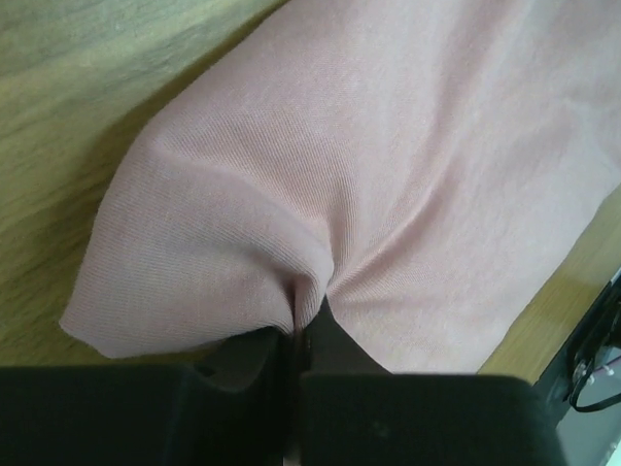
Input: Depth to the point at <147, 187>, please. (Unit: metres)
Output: 0.098 metres.
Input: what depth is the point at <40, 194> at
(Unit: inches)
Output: 3.8 inches.
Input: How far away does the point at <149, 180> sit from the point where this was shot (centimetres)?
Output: 9.8 centimetres.
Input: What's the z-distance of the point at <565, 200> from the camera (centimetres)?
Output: 24.5 centimetres.
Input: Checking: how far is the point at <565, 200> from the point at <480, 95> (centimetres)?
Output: 11.3 centimetres.
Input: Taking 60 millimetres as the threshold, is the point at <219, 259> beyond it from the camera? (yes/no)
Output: Yes.
